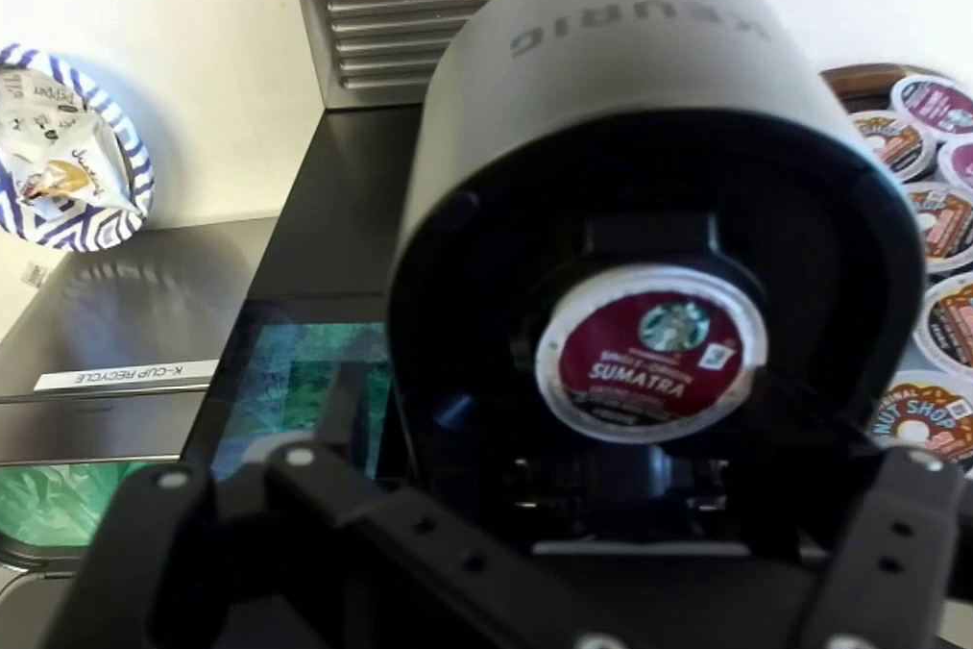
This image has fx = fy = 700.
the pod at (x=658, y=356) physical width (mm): 50
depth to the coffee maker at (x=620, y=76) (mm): 138
